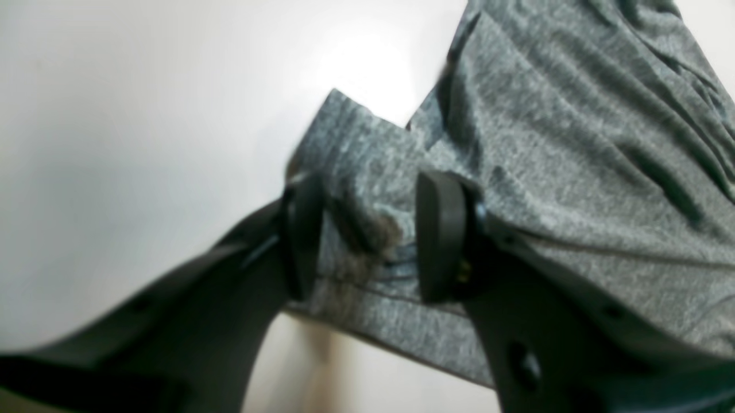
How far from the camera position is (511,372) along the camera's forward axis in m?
0.078

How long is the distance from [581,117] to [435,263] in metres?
0.194

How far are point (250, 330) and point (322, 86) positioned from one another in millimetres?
131

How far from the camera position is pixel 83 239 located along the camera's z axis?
0.134 metres

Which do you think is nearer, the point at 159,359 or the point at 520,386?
the point at 159,359

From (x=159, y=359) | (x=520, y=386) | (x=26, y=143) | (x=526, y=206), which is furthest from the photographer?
(x=526, y=206)

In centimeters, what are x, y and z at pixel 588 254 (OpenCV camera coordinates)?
(14.9, 3.1, 21.5)

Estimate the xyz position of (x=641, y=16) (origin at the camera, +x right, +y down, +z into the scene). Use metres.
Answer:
(0.207, -0.149, 0.236)

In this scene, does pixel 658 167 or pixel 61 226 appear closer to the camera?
pixel 61 226

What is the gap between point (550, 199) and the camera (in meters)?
0.214

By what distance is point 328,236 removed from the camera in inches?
6.51

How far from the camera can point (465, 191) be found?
0.090 m

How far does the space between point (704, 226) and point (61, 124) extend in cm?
43.7

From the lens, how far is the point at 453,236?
86 millimetres

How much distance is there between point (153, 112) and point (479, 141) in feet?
0.563

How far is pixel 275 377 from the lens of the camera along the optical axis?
0.515ft

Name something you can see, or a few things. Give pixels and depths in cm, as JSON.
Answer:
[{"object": "t-shirt", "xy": [574, 172], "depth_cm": 22.0}]

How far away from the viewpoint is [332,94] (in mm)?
165
